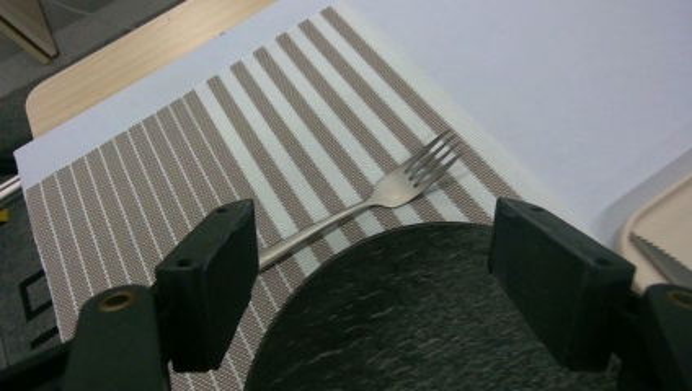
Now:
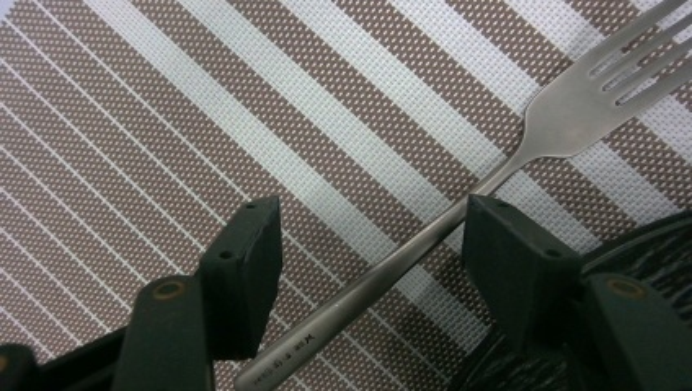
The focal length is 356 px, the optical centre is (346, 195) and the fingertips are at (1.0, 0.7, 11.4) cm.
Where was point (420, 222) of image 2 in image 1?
[312, 221]
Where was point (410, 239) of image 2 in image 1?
[306, 229]
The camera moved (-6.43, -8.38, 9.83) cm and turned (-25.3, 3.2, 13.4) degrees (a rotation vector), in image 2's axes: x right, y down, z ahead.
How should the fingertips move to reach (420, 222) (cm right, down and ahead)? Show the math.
Match in image 1: (312, 221)
Lens distortion: small
With the camera's turn undone = (312, 221) rotated by (25.3, -3.2, -13.4) degrees = (277, 69)
Disparity in y = 69 - 222 = -153 px
Pixels from centre = 69 - 195 = -126 px
Depth = (focal length * move down - pixels from centre * move ahead) / disparity = (356 * (-8.38) - (-126) * 9.83) / (-153) = (-2983.28 - (-1238.58)) / (-153) = -1744.7 / (-153) = 11.4 cm
Right of the camera = (x - centre x) * depth / focal length = (420 - 346) * 11.4 / 356 = 2.4 cm
Down from the camera = (y - centre y) * depth / focal length = (222 - 195) * 11.4 / 356 = 0.9 cm
Offset = (right, down, depth) - fingertips = (2.4, 0.9, 11.4) - (1.0, 0.7, 11.4) = (1.4, 0.2, 0.0) cm
Would the fingertips close on that exact spot? yes
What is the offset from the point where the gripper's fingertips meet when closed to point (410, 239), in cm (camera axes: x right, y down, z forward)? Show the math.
Match in image 1: (306, 229)
Lens distortion: small
With the camera's turn undone = (306, 229) rotated by (25.3, -3.2, -13.4) degrees = (273, 79)
Disparity in y = 79 - 239 = -160 px
Pixels from centre = 79 - 195 = -116 px
Depth = (focal length * move down - pixels from centre * move ahead) / disparity = (356 * (-8.38) - (-116) * 9.83) / (-160) = (-2983.28 - (-1140.28)) / (-160) = -1843 / (-160) = 11.5 cm
Right of the camera = (x - centre x) * depth / focal length = (410 - 346) * 11.5 / 356 = 2.1 cm
Down from the camera = (y - centre y) * depth / focal length = (239 - 195) * 11.5 / 356 = 1.4 cm
Offset = (right, down, depth) - fingertips = (2.1, 1.4, 11.5) - (1.0, 0.7, 11.4) = (1.1, 0.7, 0.1) cm
Would the fingertips close on that exact spot? yes
